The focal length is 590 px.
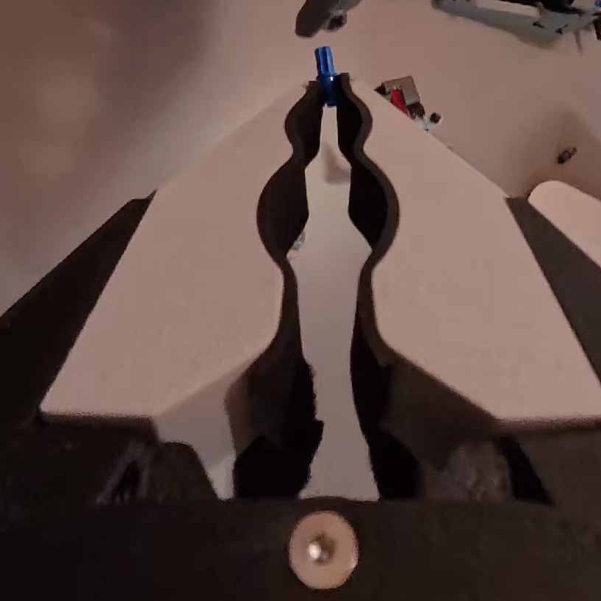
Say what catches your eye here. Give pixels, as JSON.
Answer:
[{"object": "small blue pin", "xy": [325, 76]}]

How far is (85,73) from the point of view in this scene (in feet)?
0.80

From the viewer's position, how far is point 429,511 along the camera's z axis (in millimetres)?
58

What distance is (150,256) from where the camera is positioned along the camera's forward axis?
0.09m

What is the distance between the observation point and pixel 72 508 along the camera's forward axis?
0.210ft
